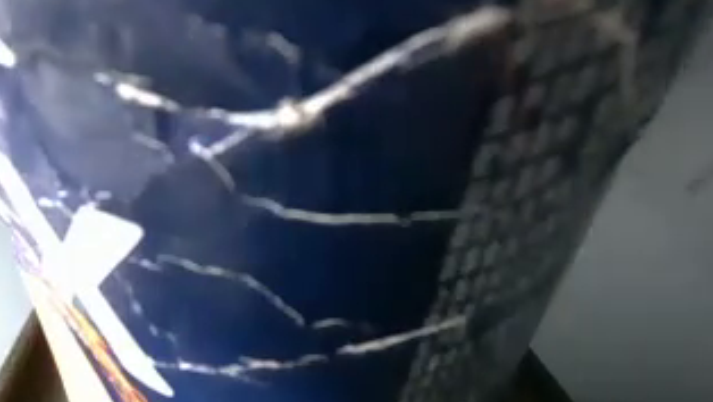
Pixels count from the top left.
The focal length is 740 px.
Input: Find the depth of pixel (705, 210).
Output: 26.2 centimetres.
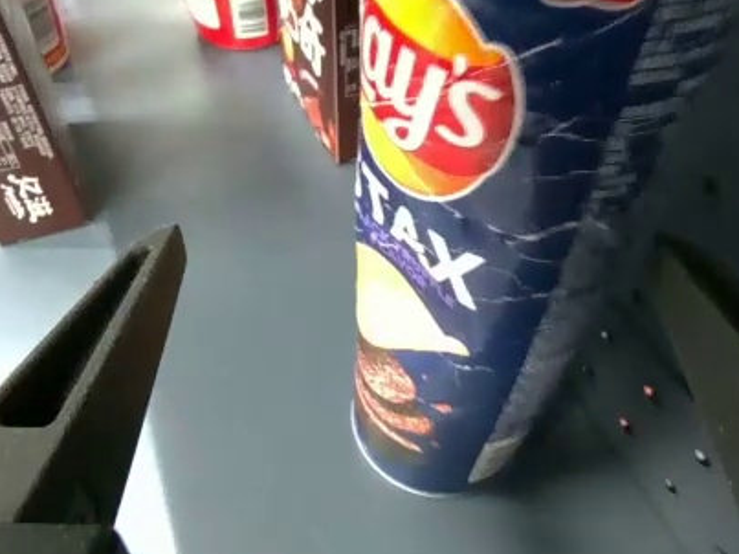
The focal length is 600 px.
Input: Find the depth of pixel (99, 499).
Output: 8.5 centimetres.
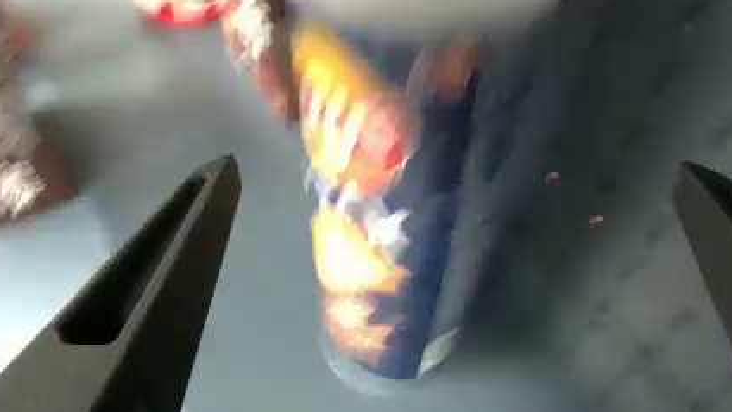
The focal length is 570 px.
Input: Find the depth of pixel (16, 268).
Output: 30.5 centimetres.
